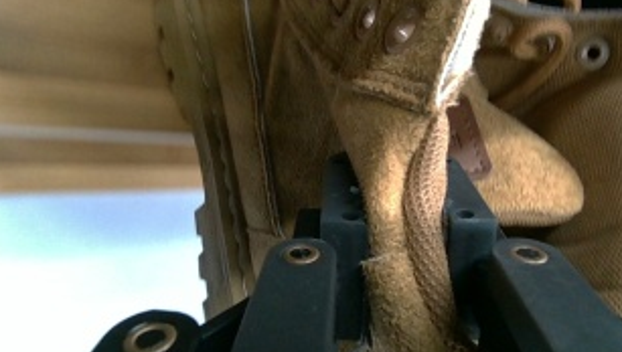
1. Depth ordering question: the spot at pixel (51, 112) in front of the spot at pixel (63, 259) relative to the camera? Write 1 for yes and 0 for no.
1
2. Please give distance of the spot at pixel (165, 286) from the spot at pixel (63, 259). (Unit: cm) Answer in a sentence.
My estimate is 7.6 cm.
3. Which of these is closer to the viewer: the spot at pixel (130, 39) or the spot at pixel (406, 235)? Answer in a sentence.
The spot at pixel (406, 235) is closer.
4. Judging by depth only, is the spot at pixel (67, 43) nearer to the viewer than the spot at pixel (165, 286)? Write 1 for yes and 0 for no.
1
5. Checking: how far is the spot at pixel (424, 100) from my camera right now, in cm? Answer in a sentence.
The depth is 8.1 cm.
